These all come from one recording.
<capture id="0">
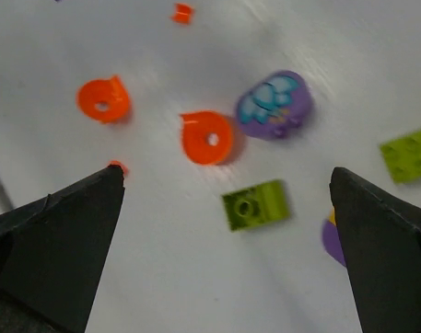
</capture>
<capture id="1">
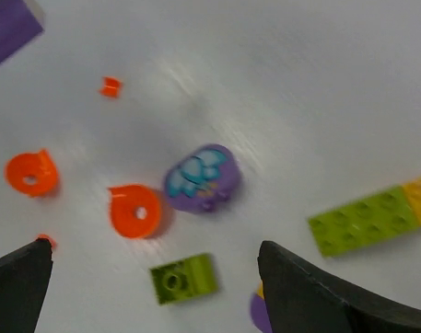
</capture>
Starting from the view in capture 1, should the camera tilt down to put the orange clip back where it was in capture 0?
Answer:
Yes
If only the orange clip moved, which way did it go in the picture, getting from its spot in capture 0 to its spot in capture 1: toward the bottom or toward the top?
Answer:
Toward the bottom
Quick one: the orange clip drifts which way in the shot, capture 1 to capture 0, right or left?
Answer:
Right
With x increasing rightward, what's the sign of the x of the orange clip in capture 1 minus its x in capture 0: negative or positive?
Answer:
Negative
